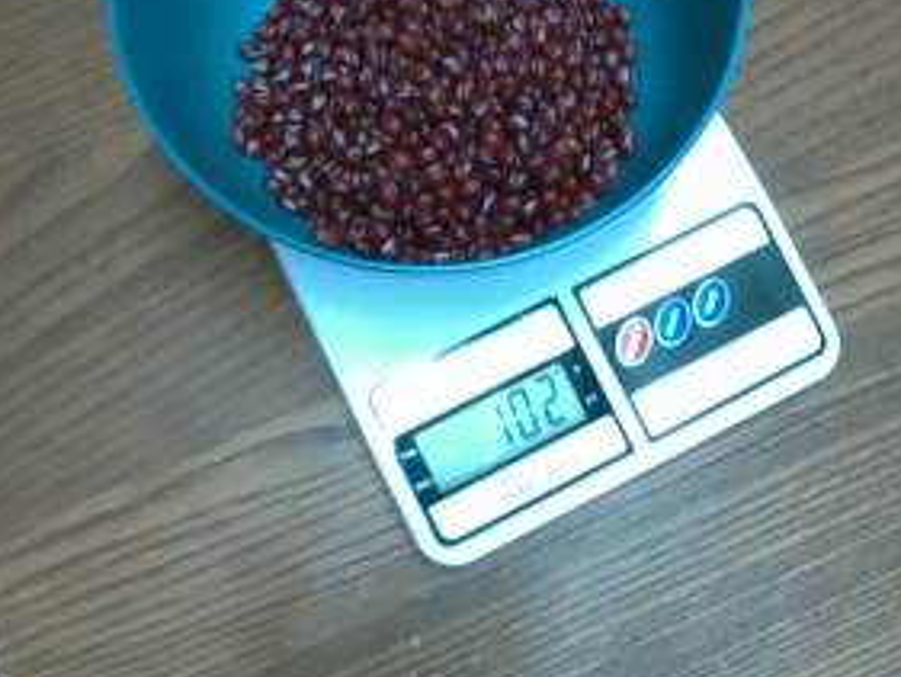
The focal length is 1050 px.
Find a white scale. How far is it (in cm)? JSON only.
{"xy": [537, 373], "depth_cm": 33.4}
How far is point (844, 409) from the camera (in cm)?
35.2
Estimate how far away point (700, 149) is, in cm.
34.8
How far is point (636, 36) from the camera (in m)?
0.332
